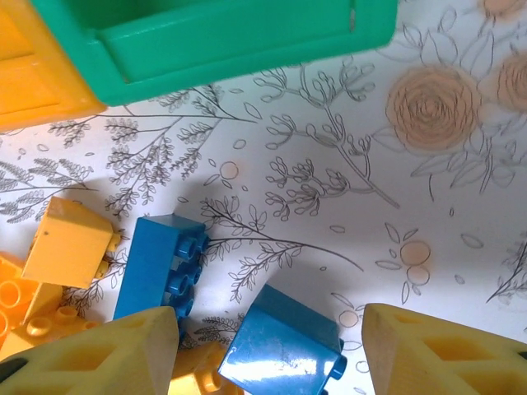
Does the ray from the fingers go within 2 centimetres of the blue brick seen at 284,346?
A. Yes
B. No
B
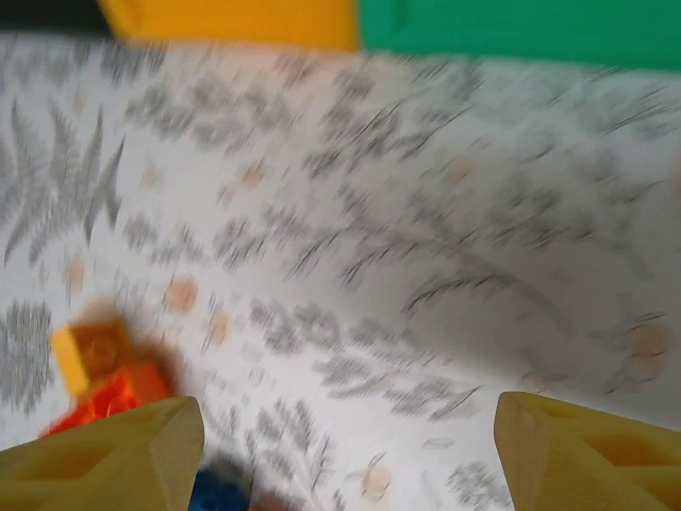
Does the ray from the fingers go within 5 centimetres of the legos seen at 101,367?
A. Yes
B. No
B
